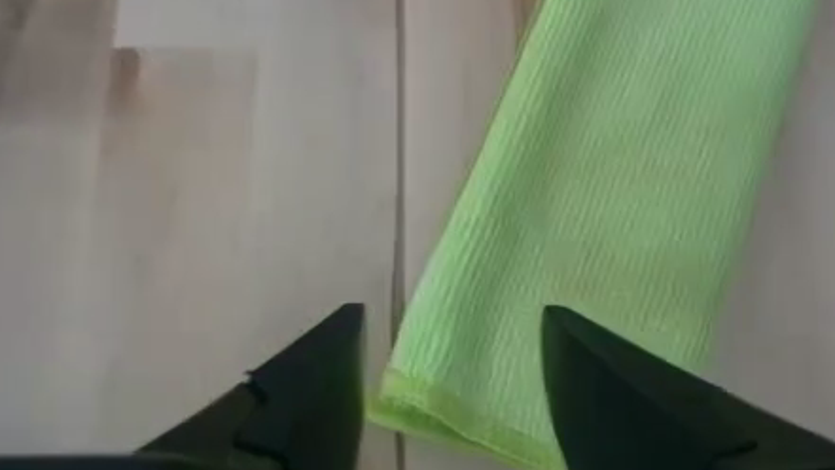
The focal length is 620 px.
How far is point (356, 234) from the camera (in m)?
0.17
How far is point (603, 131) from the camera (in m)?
0.17
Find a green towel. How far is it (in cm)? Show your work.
Location: (603, 215)
Edges: (498, 108), (753, 200)
Size in the image = sqrt((753 - 498)^2 + (200 - 108)^2) = 271 px
Real size: about 7.5 cm
Distance from the camera = focal length * real size / size in the image = 620 * 7.5 / 271 = 17.2 cm
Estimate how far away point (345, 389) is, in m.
0.08
